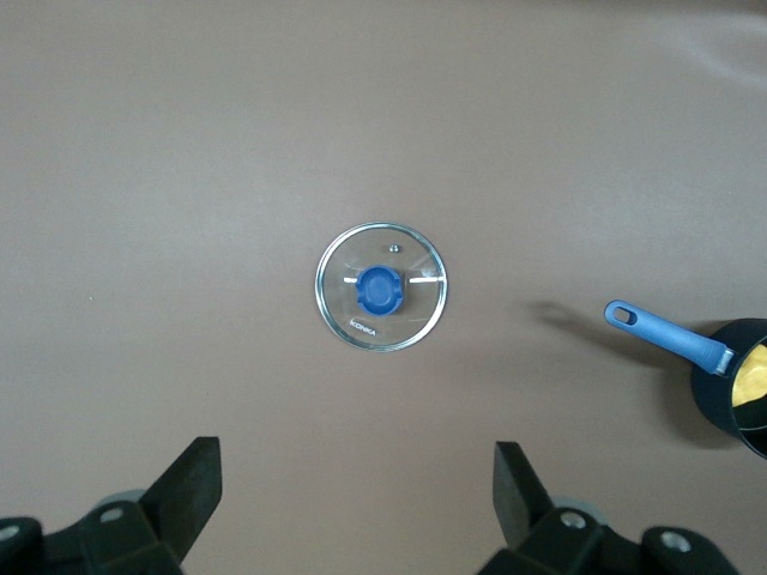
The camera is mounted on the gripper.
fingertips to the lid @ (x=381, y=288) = 40.2 centimetres
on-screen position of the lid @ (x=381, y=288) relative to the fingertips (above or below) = above
